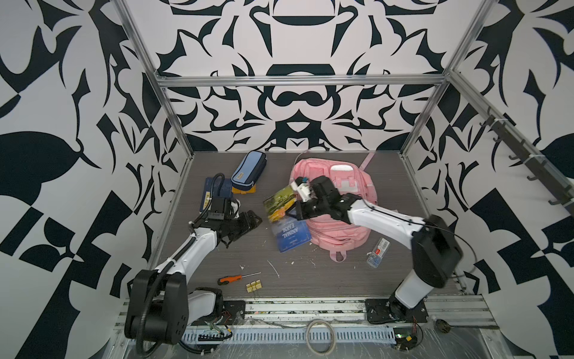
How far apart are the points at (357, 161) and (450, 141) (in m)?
0.41
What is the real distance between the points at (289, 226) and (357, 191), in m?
0.36
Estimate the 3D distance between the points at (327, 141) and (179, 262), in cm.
96.3
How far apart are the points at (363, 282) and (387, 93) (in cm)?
81.1
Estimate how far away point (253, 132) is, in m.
1.20
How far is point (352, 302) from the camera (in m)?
0.79
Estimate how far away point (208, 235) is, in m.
0.59
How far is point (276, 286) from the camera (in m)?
0.81
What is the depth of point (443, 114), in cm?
98.8
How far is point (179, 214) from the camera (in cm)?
103.3
